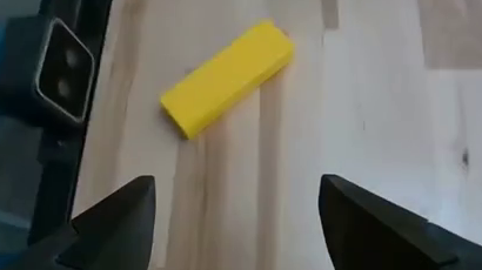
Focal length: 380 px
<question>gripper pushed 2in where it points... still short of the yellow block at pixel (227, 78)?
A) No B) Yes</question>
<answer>B</answer>
